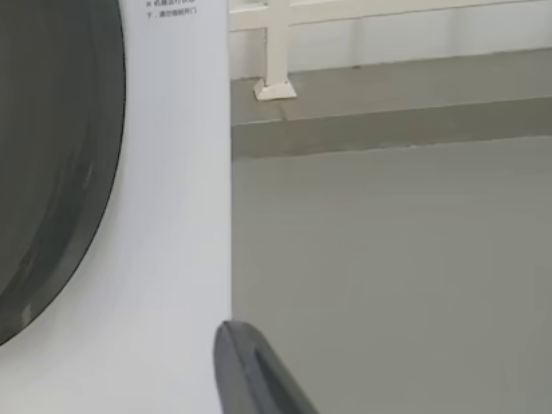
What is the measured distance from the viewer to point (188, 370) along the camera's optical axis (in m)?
0.513

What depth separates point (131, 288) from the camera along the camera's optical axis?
468 millimetres

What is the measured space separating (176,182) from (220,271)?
0.076 m

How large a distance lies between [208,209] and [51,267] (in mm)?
109

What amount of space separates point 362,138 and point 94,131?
0.912 m

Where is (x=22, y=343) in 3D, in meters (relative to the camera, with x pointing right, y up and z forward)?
(-0.187, -0.105, 0.479)

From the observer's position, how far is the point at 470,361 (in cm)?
79.9

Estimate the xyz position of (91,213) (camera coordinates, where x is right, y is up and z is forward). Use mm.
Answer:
(-104, -4, 379)

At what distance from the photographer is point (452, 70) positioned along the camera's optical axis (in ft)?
4.456

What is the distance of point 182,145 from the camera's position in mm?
418

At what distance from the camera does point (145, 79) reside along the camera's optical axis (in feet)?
1.289

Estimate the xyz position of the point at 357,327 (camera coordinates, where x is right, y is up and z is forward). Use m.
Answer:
(0.088, -0.141, 0.838)

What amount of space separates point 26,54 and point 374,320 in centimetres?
60.2

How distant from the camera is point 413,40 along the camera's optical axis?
1376mm

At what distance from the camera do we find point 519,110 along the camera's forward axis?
4.084 feet

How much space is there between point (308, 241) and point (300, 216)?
0.068 meters

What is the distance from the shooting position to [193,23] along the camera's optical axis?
0.383m

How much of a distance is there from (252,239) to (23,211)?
0.626 metres
